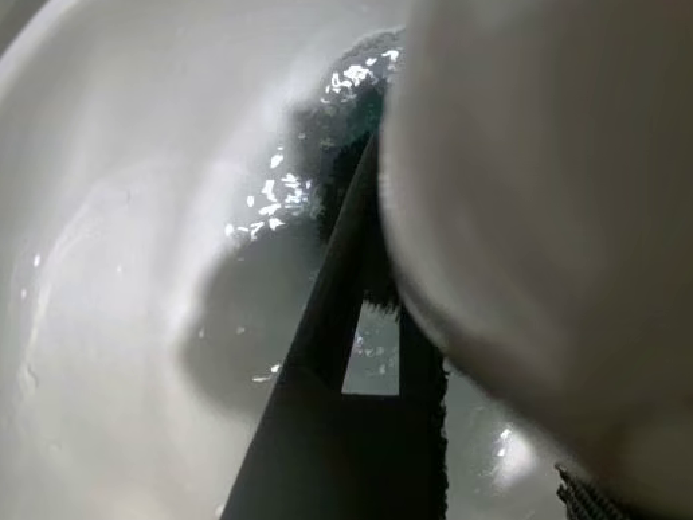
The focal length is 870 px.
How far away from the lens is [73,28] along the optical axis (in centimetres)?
22.6

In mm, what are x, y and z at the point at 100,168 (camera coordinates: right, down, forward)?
(-74, -28, 265)

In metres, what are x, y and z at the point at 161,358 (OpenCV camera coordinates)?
(-0.060, 0.031, 0.293)

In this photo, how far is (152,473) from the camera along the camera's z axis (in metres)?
0.296

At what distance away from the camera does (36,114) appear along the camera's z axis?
9.43 inches

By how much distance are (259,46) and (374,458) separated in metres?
0.205

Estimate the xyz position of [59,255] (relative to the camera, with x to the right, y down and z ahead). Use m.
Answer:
(-0.086, -0.002, 0.269)

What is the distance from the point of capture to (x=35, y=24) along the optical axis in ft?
0.714

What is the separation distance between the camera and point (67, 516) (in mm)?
283

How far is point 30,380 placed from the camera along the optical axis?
10.85 inches

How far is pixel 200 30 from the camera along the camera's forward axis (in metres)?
0.251

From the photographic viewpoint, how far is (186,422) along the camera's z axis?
299 mm

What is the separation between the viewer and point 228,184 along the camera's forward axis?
0.952 ft
